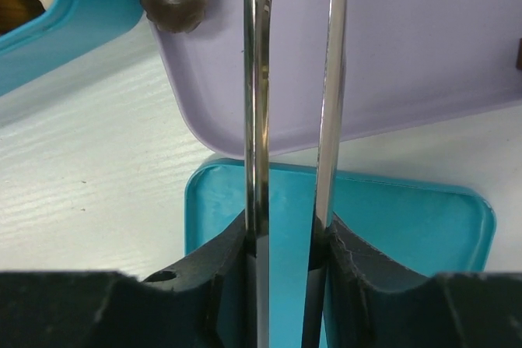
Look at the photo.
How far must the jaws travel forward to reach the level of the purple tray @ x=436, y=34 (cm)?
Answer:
Approximately 7.8 cm.
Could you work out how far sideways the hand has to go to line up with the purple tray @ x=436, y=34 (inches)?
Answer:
Right 2.9 in.
